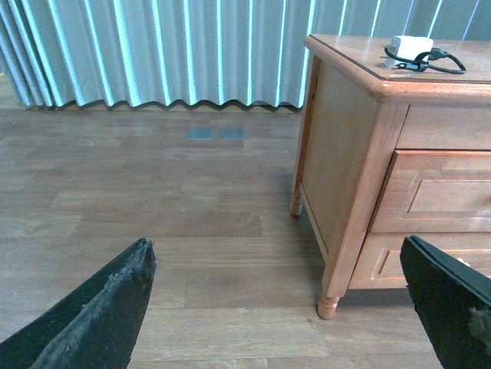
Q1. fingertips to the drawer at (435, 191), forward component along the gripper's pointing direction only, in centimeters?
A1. 30.3

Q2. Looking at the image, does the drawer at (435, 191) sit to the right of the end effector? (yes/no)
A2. yes

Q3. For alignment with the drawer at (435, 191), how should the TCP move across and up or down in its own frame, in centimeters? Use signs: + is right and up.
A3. 26.8, -15.9

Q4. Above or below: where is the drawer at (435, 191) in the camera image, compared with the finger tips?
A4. above

